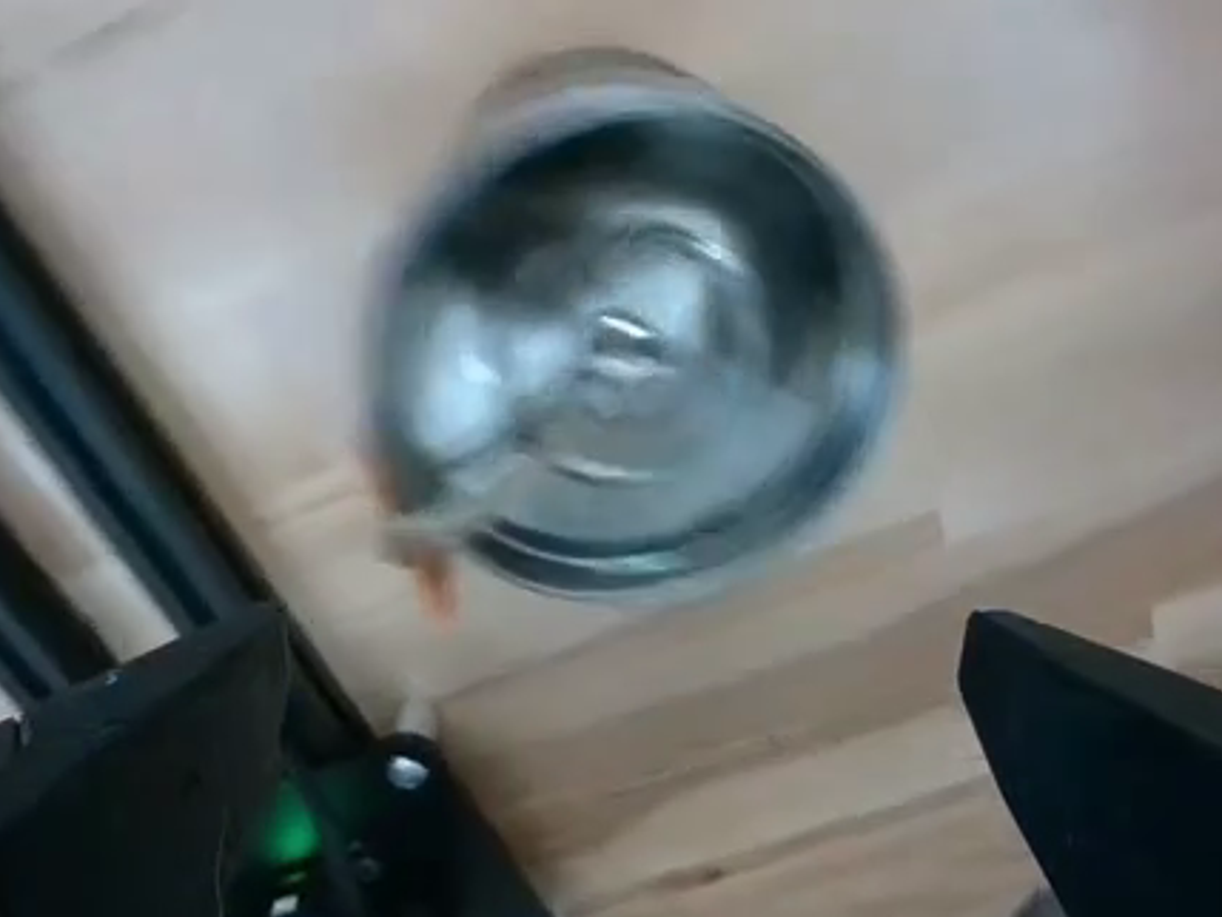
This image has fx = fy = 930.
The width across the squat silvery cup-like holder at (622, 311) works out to 0.073 metres.
